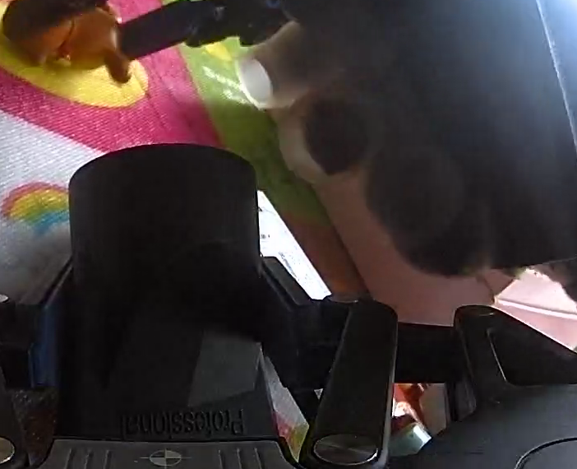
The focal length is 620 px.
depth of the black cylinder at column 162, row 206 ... 11.8 centimeters
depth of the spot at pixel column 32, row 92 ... 21.7 centimeters
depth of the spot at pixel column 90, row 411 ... 9.8 centimeters
